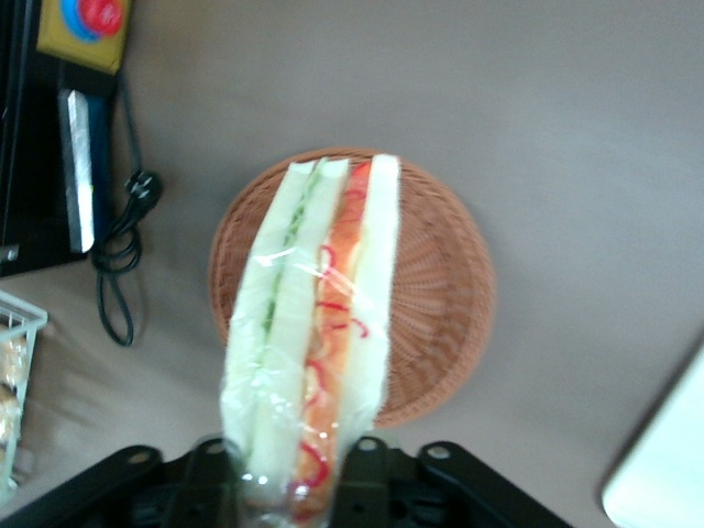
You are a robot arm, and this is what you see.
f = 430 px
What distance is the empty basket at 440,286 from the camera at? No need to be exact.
45 centimeters.
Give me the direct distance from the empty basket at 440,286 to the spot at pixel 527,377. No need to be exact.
Roughly 14 centimeters in a straight line.
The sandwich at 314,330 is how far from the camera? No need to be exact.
The depth is 13 centimeters.
